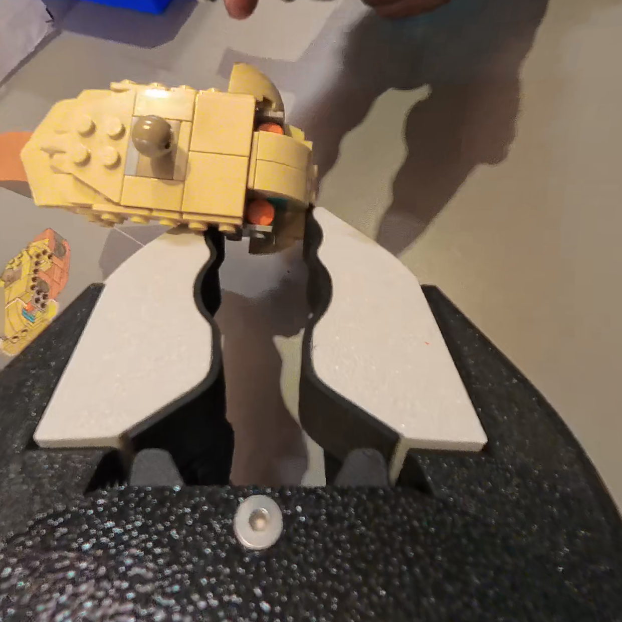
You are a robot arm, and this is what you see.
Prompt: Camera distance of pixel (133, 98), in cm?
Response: Depth: 9.5 cm.

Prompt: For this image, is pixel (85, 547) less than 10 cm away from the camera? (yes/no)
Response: yes

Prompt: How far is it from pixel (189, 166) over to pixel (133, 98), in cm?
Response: They're about 2.5 cm apart.

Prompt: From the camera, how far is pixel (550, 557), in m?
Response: It's 0.059 m away.

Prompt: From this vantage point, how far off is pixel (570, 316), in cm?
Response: Approximately 15.9 cm.

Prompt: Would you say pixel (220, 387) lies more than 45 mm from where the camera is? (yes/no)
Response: yes

